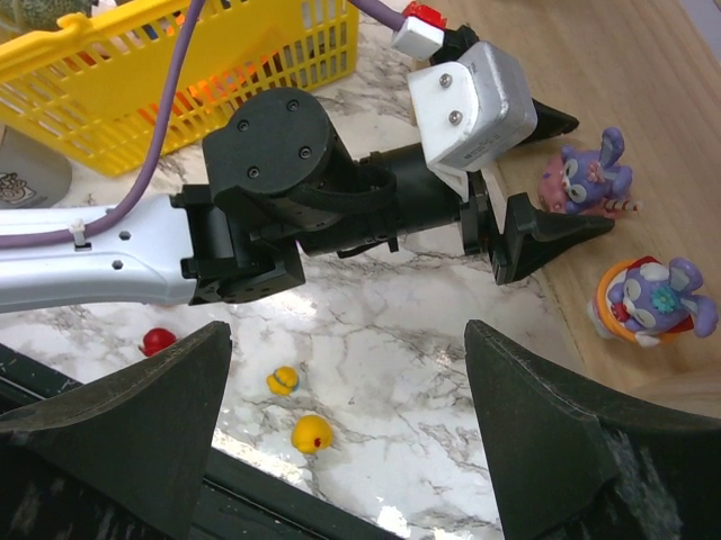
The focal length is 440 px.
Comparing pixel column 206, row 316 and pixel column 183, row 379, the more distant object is pixel column 206, row 316.
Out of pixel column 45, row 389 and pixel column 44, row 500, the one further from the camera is pixel column 45, row 389.
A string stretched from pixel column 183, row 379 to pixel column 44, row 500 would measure 4.7 centimeters.
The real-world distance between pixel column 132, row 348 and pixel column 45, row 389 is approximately 11.8 centimeters.
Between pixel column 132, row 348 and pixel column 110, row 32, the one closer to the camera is pixel column 110, row 32.
